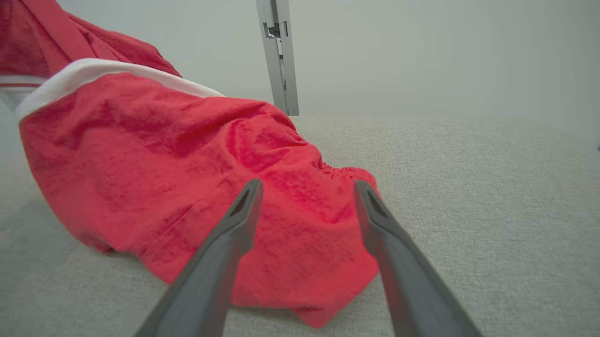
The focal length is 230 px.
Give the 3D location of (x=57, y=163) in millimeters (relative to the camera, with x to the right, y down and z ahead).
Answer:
(-216, -4, 198)

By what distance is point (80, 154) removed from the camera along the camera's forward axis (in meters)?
0.198

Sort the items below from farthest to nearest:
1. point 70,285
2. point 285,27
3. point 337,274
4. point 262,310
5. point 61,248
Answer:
point 285,27
point 61,248
point 70,285
point 262,310
point 337,274

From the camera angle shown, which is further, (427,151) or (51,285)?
(427,151)

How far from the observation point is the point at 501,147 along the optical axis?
0.292m

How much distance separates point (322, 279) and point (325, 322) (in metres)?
0.029

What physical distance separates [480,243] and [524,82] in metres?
0.647

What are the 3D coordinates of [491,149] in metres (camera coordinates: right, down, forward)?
(0.245, -0.024, 0.289)

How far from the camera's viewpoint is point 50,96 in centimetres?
18.8

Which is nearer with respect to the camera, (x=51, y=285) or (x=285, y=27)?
(x=51, y=285)

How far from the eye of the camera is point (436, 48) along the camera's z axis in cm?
56.7

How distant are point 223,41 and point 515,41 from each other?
2.438 feet

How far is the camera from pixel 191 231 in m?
0.157

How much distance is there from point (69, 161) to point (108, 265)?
99 millimetres

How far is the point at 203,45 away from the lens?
0.662m

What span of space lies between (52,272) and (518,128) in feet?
1.934

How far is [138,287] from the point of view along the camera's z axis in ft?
0.598

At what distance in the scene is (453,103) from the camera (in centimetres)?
63.3

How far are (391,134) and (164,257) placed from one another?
309 mm

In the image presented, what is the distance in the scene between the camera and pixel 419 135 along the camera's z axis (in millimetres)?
329

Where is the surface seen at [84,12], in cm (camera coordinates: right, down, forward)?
(-64.5, -46.4, 65.0)

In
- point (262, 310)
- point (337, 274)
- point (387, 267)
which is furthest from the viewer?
point (262, 310)

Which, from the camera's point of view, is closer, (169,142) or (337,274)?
(337,274)
